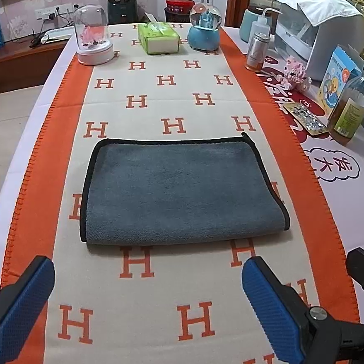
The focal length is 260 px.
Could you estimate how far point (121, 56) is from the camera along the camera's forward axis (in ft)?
2.19

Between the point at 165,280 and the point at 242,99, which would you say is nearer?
the point at 165,280

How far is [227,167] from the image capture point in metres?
0.42

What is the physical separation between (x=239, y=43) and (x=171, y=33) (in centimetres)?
28.0

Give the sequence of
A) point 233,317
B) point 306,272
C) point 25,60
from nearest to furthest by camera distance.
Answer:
1. point 233,317
2. point 306,272
3. point 25,60

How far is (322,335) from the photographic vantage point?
6.2cm

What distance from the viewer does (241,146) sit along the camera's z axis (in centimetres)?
44.3

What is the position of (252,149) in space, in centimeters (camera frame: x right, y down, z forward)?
(12.5, -5.7, 43.2)

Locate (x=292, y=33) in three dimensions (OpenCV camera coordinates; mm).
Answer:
(368, -466, 658)

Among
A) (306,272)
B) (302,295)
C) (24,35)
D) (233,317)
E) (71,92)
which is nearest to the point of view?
(233,317)

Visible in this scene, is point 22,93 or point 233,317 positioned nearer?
point 233,317

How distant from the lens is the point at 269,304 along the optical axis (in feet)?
0.29

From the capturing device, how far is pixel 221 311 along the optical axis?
293 mm

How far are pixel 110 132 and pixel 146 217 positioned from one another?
209 millimetres

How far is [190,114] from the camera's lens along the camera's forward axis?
51.6 centimetres

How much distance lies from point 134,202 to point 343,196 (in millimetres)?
397

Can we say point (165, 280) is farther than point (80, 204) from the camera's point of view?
No

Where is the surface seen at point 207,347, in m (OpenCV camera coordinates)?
(0.037, 0.199, 0.263)

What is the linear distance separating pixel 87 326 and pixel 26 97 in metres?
2.05

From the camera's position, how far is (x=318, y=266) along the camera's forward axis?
340mm

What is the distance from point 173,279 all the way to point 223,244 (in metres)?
0.09

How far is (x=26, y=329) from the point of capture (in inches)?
2.73

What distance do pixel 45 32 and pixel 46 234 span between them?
2178 millimetres
